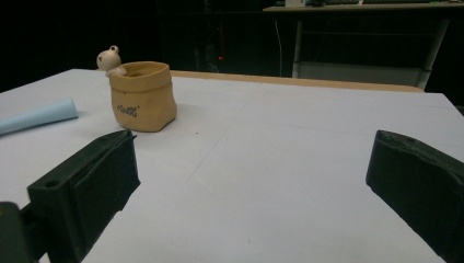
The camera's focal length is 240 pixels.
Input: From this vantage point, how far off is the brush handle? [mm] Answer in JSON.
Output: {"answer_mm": 339}
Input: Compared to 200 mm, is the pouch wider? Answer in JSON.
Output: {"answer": false}
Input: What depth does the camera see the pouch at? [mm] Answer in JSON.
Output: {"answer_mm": 289}
